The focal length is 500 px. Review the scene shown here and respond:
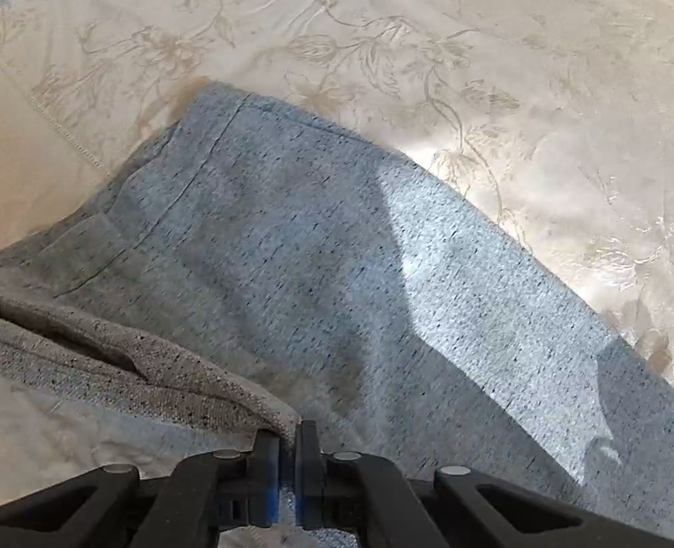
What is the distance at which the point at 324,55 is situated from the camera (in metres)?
0.444

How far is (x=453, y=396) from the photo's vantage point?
304mm

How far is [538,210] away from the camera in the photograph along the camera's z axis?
1.277 feet

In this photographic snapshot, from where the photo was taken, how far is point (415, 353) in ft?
1.029

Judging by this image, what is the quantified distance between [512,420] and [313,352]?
137 millimetres

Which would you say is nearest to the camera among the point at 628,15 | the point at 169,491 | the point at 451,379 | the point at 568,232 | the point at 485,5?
the point at 169,491

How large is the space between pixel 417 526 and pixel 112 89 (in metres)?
0.432

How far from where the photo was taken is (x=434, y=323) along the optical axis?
326 mm

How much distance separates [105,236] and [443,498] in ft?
0.971

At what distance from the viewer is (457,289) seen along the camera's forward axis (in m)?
0.339

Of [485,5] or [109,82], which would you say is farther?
[485,5]

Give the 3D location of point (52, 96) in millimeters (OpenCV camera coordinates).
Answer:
(-251, -167, 382)

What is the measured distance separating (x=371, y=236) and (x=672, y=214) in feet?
1.099

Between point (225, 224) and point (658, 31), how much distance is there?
0.826m

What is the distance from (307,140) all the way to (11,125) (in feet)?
0.866

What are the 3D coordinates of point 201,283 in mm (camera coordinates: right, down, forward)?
(-85, 5, 309)

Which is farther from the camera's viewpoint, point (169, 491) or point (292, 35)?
point (292, 35)

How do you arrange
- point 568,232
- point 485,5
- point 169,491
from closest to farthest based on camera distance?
point 169,491, point 568,232, point 485,5

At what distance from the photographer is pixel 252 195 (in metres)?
0.339

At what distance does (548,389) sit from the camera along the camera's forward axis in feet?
1.039

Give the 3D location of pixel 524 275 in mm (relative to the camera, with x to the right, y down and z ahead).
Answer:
(136, -1, 349)

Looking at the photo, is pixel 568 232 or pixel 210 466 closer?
pixel 210 466

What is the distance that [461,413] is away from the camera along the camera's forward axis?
0.985ft
